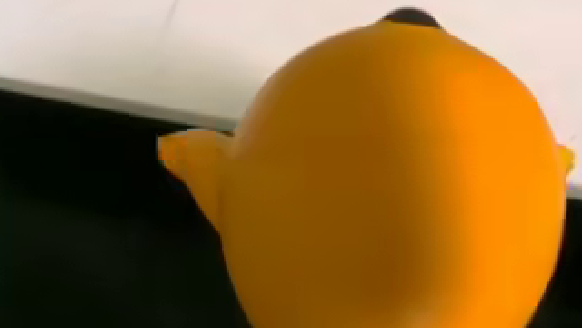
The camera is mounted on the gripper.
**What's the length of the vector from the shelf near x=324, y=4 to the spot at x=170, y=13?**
8 centimeters

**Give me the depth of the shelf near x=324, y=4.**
30 centimeters

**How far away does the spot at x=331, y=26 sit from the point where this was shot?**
29 centimeters

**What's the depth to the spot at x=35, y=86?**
30 centimeters

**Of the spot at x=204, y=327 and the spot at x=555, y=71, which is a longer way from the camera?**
the spot at x=204, y=327

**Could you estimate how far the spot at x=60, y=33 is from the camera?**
31 centimeters

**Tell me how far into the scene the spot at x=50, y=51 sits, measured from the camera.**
30 centimeters

